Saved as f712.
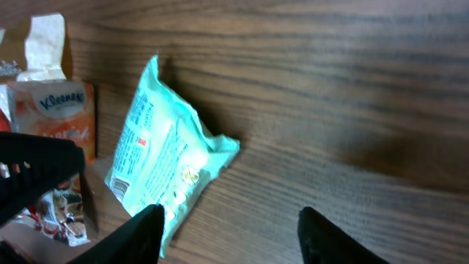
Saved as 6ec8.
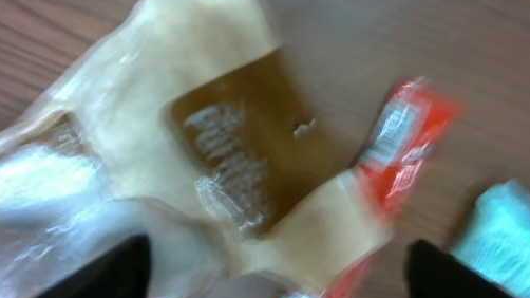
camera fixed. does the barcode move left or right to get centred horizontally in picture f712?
right
